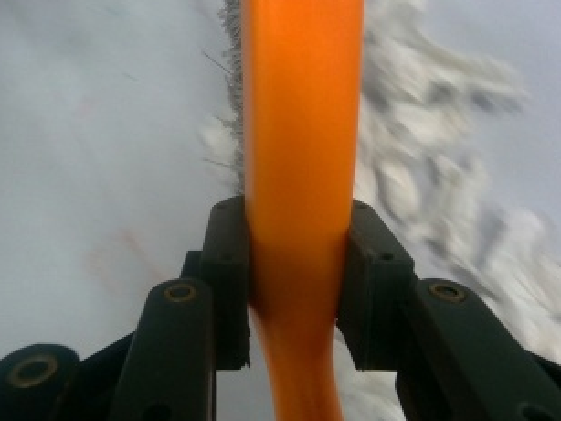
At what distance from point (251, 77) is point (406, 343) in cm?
6.0

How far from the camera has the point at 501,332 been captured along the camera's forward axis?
0.063 meters

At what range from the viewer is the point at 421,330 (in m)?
0.068

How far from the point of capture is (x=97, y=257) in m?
0.192

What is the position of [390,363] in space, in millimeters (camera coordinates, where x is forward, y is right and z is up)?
(81, 22, -30)

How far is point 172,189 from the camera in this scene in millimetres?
193

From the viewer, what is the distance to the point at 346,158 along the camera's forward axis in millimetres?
83

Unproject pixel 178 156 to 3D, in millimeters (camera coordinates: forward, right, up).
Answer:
(195, -51, 27)

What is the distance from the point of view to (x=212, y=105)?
197 millimetres

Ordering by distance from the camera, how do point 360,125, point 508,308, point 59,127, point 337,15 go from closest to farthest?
point 337,15, point 508,308, point 360,125, point 59,127

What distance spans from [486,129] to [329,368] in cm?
13.3

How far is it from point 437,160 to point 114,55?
17.3 cm

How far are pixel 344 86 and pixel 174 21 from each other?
16.6 cm

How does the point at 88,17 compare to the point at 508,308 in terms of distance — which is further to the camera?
the point at 88,17

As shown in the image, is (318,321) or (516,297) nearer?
(318,321)

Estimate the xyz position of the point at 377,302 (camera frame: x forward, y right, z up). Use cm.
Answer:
(7.7, 1.8, -1.8)

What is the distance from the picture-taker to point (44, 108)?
20.9cm

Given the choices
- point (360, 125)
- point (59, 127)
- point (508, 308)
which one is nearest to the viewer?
point (508, 308)

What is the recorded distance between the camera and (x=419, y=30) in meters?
0.189

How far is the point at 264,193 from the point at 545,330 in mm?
142

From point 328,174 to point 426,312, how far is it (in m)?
0.031

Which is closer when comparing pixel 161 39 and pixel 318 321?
pixel 318 321

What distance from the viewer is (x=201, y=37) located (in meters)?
0.204
